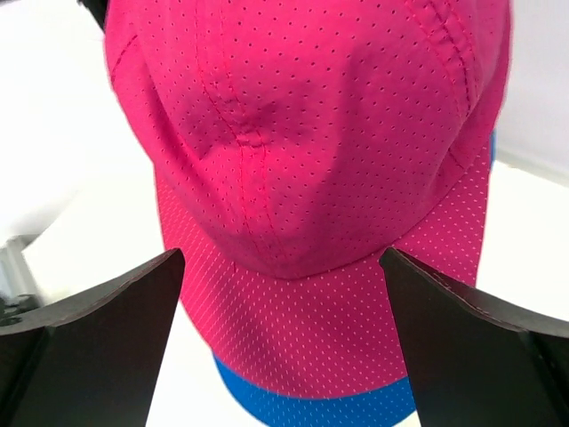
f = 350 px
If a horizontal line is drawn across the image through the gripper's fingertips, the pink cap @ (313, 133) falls above it.
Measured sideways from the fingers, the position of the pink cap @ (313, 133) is 1.1 centimetres to the right.
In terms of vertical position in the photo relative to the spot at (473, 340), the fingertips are further up.
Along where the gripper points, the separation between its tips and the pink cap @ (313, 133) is 1.5 centimetres.
